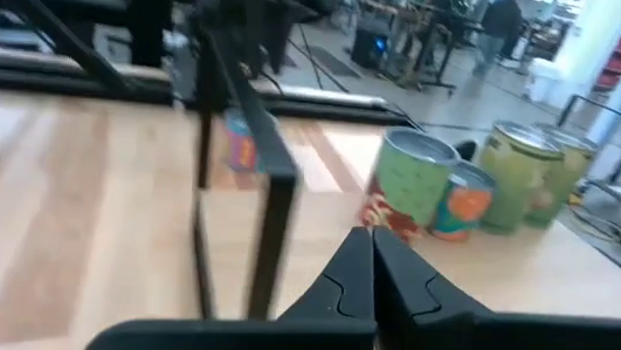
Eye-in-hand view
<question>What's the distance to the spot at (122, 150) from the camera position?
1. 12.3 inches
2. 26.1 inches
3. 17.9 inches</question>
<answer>3</answer>
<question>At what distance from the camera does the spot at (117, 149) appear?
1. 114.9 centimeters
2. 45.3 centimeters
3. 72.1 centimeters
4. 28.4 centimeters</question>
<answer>2</answer>
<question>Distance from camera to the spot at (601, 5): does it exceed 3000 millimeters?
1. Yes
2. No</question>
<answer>1</answer>
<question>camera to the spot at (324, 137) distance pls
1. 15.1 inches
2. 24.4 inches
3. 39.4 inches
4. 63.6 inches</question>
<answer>2</answer>
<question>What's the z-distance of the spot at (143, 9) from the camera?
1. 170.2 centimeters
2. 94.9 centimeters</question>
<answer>2</answer>
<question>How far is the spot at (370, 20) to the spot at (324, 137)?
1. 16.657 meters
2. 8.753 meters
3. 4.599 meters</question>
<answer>3</answer>
